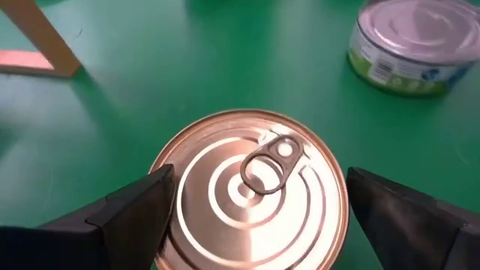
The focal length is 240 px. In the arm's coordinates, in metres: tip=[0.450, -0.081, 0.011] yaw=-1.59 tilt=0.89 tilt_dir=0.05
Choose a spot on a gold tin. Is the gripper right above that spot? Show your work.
Gold tin: pixel (251, 188)
Going straight down, the gripper lands at: (264, 179)
Gap right in the image ~ -0.005 m
Gap up in the image ~ -0.007 m
Image right, in the arm's axes = (cos(yaw), sin(yaw)) = (cos(-1.59), sin(-1.59)) = (-0.019, -1.000)
Image up, in the arm's axes = (-sin(yaw), cos(yaw)) = (1.000, -0.019)
Move = gap right * image right + gap up * image up = -0.005 * (-0.019, -1.000) + (-0.007) * (1.000, -0.019) = (-0.007, 0.005) m
Goal = tip + move = (0.450, -0.081) + (-0.007, 0.005) = (0.443, -0.076) m
Length of the move = sqrt((-0.007)**2 + 0.005**2) = 0.009 m
Lined up (within 0.02 m)? 0.009 < 0.02, so yes
